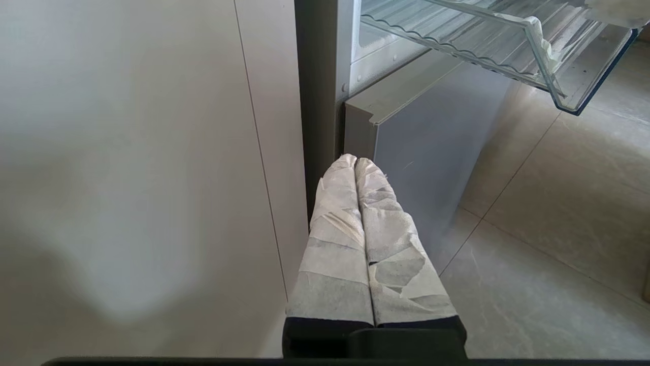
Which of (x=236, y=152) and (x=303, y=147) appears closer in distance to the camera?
(x=236, y=152)

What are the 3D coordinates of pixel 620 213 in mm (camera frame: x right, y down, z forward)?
(1164, 107, 1295)

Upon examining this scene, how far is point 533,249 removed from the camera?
46.96 inches

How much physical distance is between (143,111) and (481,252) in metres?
1.201

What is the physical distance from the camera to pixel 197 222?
0.366 metres

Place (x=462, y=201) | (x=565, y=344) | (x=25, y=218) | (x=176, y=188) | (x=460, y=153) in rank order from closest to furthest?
(x=25, y=218)
(x=176, y=188)
(x=460, y=153)
(x=565, y=344)
(x=462, y=201)

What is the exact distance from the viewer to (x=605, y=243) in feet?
3.967

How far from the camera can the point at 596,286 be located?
3.599 feet

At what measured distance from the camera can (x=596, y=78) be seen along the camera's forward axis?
0.358 m

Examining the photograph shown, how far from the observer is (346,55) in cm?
39.0

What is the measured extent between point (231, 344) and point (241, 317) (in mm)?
64

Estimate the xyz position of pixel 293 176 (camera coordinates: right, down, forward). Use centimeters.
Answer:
(-4.4, -1.4, 46.5)

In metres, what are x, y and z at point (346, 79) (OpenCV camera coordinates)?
(0.027, -0.131, 0.411)

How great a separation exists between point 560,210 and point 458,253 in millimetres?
495

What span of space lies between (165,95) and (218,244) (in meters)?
0.205

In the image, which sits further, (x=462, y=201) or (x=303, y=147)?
(x=462, y=201)

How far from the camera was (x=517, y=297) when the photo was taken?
42.31 inches

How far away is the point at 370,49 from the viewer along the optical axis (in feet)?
1.391

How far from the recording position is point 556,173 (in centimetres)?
143.7

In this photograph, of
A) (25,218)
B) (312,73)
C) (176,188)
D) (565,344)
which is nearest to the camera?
(25,218)

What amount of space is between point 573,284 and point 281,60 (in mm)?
1249

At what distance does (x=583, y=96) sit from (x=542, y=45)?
73 mm

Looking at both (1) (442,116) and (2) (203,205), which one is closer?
(2) (203,205)
